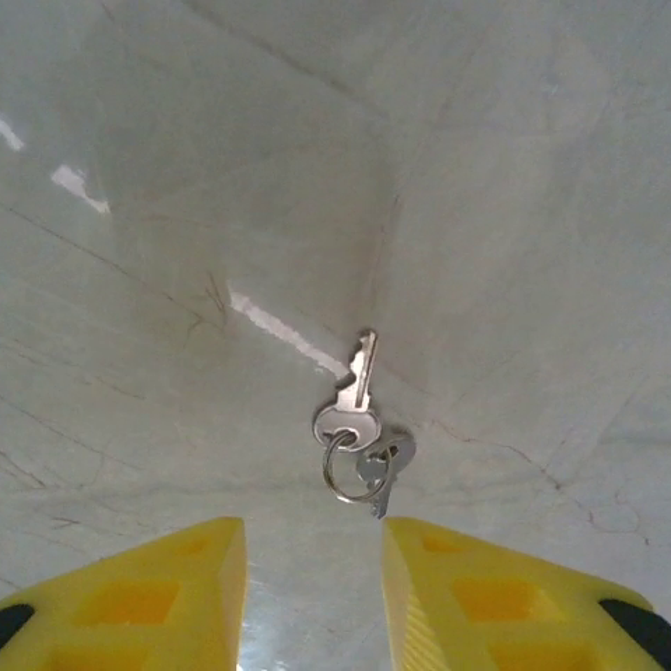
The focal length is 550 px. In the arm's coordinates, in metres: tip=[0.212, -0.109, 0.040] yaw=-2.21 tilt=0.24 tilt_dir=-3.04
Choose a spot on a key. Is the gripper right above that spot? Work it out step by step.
Key: pixel (396, 443)
Where the gripper would land: (290, 430)
Error right in the picture ~ 0.023 m
Error up in the picture ~ -0.007 m
Picture right, in the arm's axes = (cos(yaw), sin(yaw)) = (cos(-2.21), sin(-2.21)) = (-0.597, -0.803)
Picture up, in the arm's axes = (-sin(yaw), cos(yaw)) = (0.803, -0.597)
Move = error right * picture right + error up * picture up = 0.023 * (-0.597, -0.803) + (-0.007) * (0.803, -0.597) = (-0.019, -0.014) m
Target = tip + move = (0.212, -0.109) + (-0.019, -0.014) = (0.193, -0.123) m
Distance to move = sqrt((-0.019)**2 + (-0.014)**2) = 0.024 m
Lined up (within 0.02 m)? 0.024 >= 0.02, so no
